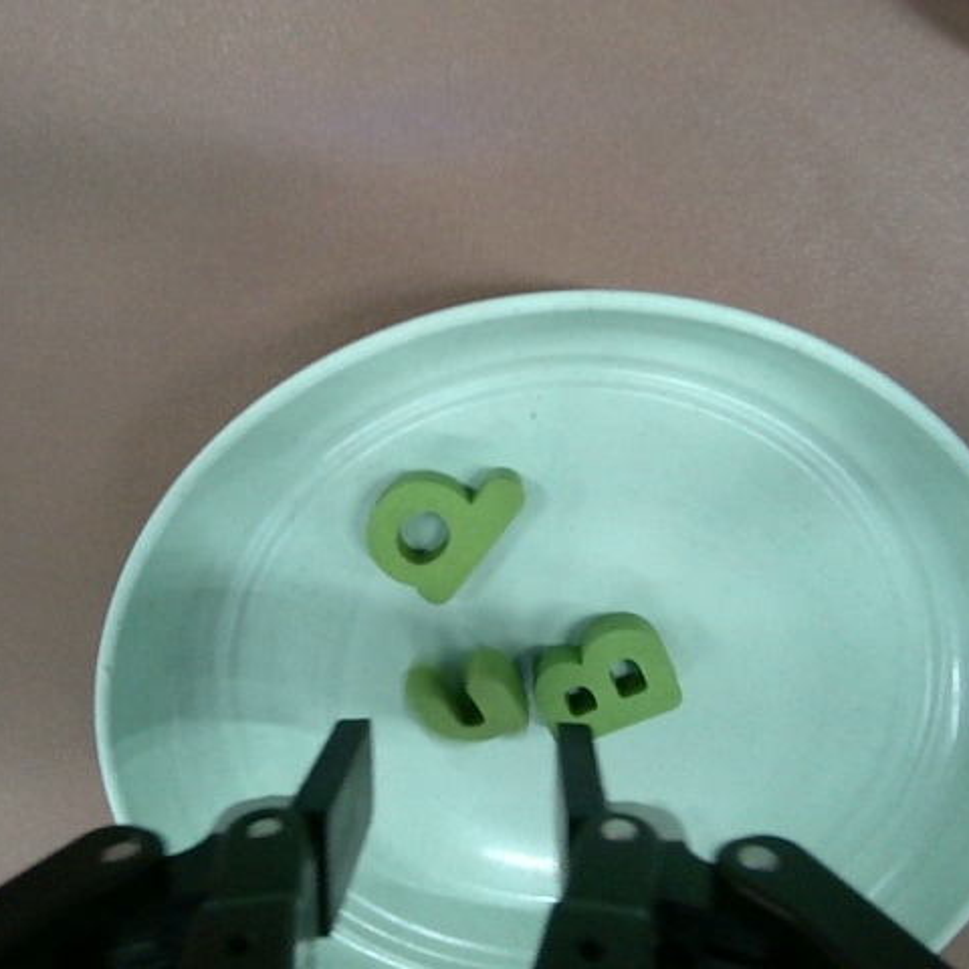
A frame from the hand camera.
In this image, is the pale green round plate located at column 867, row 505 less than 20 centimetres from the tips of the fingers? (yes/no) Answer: Yes.
